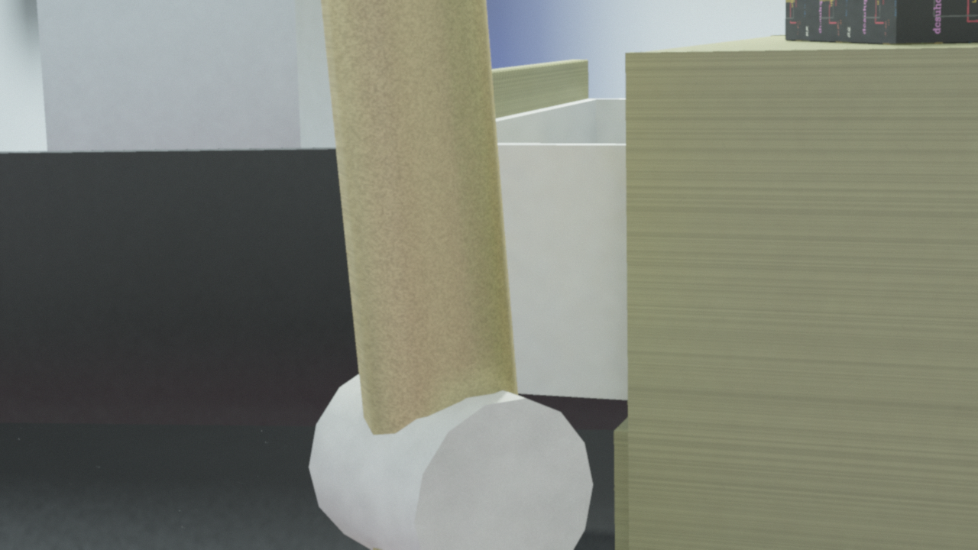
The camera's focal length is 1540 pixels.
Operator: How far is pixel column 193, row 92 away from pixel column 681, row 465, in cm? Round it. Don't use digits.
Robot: Two hundred eighty centimetres
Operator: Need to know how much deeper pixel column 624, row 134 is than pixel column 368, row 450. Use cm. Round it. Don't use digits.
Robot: Forty-eight centimetres
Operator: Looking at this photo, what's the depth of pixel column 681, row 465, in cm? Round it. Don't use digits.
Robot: Seventy-one centimetres
